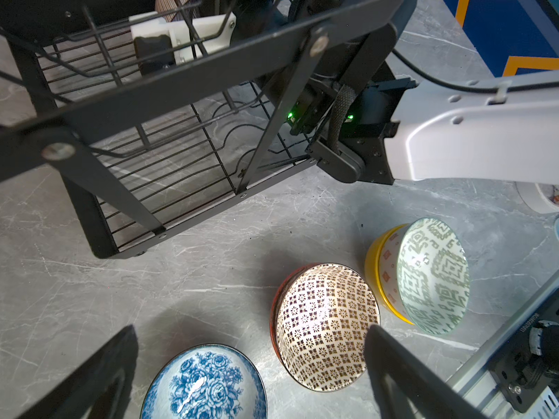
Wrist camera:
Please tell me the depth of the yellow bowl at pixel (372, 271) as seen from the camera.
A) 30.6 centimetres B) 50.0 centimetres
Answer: A)
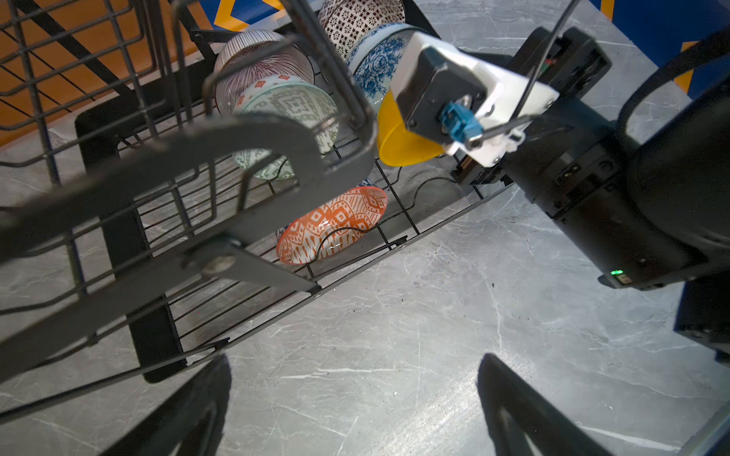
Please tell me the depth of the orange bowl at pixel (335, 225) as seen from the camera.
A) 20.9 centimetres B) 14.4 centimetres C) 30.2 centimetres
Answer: C)
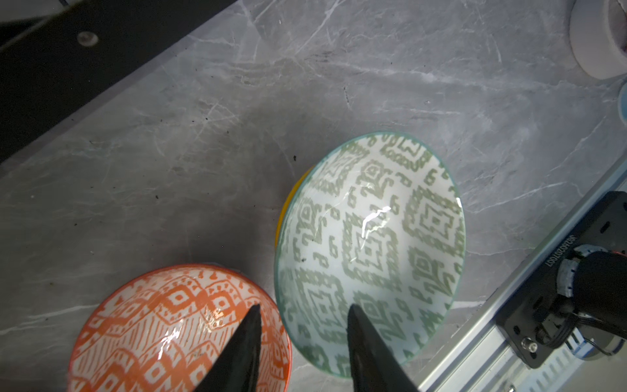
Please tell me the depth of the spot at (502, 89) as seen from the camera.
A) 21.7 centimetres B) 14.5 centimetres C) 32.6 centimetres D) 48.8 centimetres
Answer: A)
